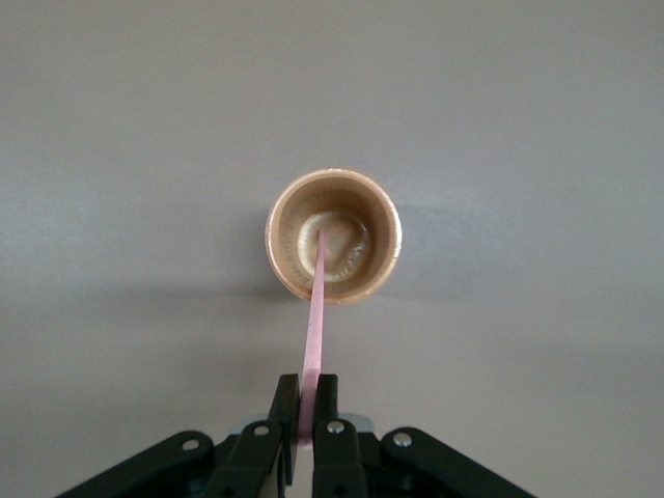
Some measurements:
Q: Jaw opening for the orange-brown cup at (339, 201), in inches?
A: Maybe 3.2 in.
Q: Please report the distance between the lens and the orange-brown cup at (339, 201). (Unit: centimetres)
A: About 27.5 cm.
